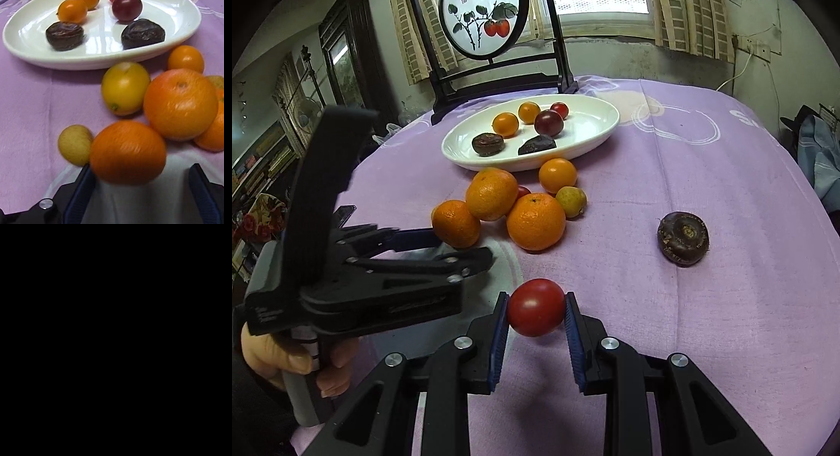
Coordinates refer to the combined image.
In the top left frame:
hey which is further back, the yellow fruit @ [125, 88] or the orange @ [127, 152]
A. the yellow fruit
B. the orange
A. the yellow fruit
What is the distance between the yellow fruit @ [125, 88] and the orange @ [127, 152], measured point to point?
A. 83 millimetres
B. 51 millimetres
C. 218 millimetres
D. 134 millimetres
B. 51 millimetres
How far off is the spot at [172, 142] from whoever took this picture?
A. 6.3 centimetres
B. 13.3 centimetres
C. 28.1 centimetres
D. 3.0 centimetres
B. 13.3 centimetres
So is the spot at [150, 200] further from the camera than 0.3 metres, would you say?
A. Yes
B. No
B. No
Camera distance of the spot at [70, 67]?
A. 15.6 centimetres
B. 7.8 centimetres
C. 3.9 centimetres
A. 15.6 centimetres
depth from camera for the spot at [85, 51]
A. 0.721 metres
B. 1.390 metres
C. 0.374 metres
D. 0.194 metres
D. 0.194 metres
